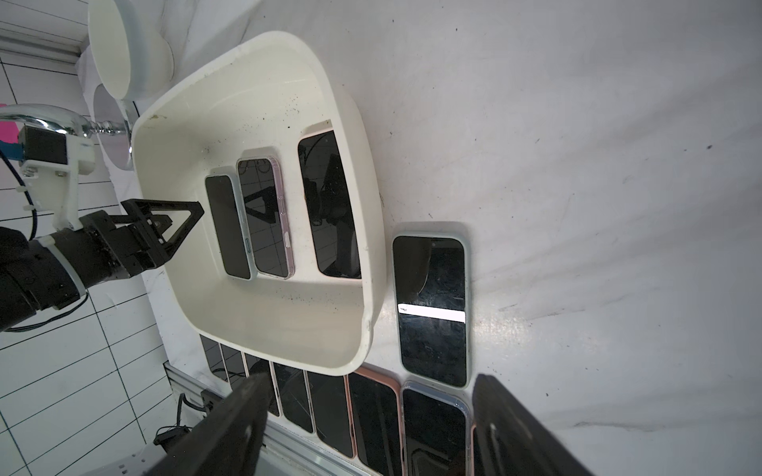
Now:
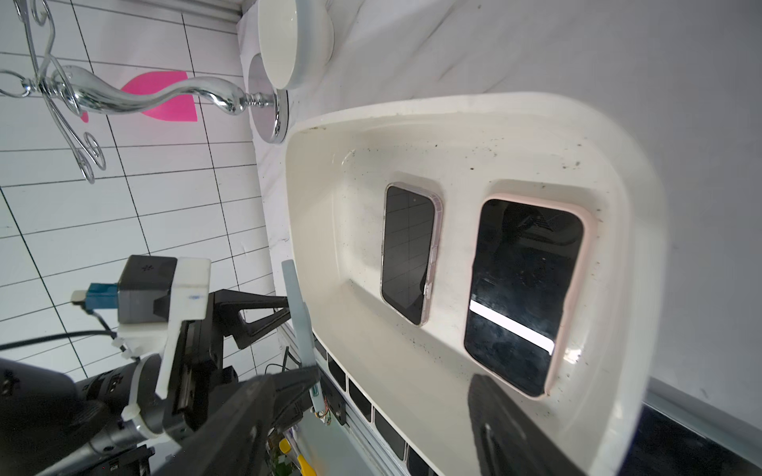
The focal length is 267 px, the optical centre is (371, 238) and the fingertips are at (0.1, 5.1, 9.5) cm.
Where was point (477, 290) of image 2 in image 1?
[312, 216]
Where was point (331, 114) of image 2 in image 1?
[161, 98]
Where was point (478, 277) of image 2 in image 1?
[309, 205]
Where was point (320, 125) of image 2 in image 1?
[157, 112]
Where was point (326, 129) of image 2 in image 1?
[167, 118]
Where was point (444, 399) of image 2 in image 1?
[324, 324]
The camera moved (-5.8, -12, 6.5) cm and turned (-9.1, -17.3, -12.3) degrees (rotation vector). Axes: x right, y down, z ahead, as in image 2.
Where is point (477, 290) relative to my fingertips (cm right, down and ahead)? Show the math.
Match in image 1: (312, 216)
Lens distortion: small
With the camera's turn undone = (312, 216) rotated by (9.1, 17.3, 12.3) degrees = (403, 170)
Parallax in y = 170 - 290 = -120 px
Pixels from centre = 170 - 238 = -68 px
Depth = (focal length × move down - pixels from centre × move ahead) / parallax = (267 × (-12) - (-68) × 6.5) / (-120) = (-3204 - (-442)) / (-120) = -2762 / (-120) = 23.0 cm
Right of the camera ≈ 9.1 cm
Down from the camera ≈ 4.2 cm
Offset = (right, down, depth) - fingertips = (9.1, 4.2, 23.0) - (0.1, 5.1, 9.5) = (9.0, -0.9, 13.5) cm
Is that point where the fingertips would close? no
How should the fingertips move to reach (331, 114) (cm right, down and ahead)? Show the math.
Match in image 1: (161, 98)
Lens distortion: small
With the camera's turn undone = (161, 98) rotated by (9.1, 17.3, 12.3) degrees = (289, 34)
Parallax in y = 34 - 114 = -80 px
Pixels from centre = 34 - 238 = -204 px
Depth = (focal length × move down - pixels from centre × move ahead) / parallax = (267 × (-12) - (-204) × 6.5) / (-80) = (-3204 - (-1326)) / (-80) = -1878 / (-80) = 23.5 cm
Right of the camera ≈ -3.5 cm
Down from the camera ≈ -10.1 cm
Offset = (right, down, depth) - fingertips = (-3.5, -10.1, 23.5) - (0.1, 5.1, 9.5) = (-3.6, -15.2, 14.0) cm
Is that point where the fingertips would close? no
